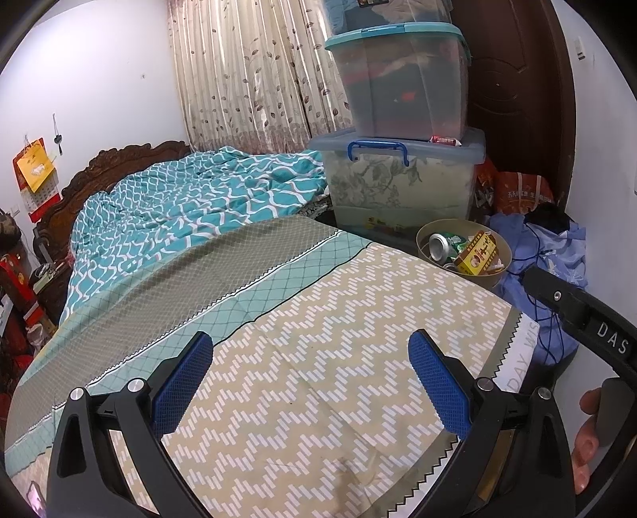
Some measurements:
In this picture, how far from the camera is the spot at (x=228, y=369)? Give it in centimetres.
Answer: approximately 27.7cm
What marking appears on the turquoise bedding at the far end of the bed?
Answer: White wavy, interlocking lines
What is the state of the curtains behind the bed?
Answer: The curtains are drawn closed.
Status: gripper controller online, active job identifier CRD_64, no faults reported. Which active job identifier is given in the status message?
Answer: The active job identifier is CRD_64.
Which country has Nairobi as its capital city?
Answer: Nairobi is the capital city of Kenya.
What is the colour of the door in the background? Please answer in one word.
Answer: Brown
